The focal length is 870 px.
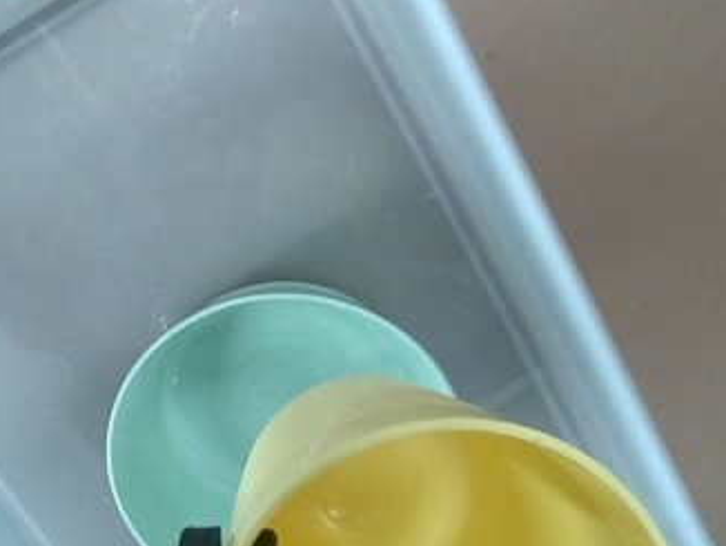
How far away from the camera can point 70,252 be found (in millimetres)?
307

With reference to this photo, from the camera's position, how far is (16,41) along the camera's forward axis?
0.920ft

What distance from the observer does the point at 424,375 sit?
309mm

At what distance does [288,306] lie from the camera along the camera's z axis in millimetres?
312

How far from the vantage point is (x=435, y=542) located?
222 millimetres

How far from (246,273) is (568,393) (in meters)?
0.134

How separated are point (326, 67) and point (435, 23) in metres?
0.040

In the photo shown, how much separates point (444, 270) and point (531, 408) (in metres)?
0.068

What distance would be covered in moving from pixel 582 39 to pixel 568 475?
17.6 centimetres

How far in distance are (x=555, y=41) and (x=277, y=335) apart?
142mm

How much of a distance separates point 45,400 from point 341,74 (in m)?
0.168

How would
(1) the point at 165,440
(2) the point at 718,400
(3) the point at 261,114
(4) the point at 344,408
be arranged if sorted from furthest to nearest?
1. (2) the point at 718,400
2. (1) the point at 165,440
3. (3) the point at 261,114
4. (4) the point at 344,408

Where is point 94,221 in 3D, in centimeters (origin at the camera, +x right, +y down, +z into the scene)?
(-9.7, -1.8, 30.4)

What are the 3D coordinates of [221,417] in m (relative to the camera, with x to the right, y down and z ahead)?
(-0.054, 0.055, 0.329)

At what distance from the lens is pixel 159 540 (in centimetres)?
31.2

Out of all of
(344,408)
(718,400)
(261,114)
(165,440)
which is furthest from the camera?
(718,400)

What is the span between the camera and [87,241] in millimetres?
306

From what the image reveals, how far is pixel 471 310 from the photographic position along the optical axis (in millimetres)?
328

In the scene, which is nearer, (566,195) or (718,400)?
(566,195)

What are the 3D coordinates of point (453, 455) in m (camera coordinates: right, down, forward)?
(0.022, 0.046, 0.222)

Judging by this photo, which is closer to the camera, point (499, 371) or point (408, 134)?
point (408, 134)

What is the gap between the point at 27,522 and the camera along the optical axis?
13.53 inches

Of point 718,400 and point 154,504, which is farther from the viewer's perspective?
point 718,400
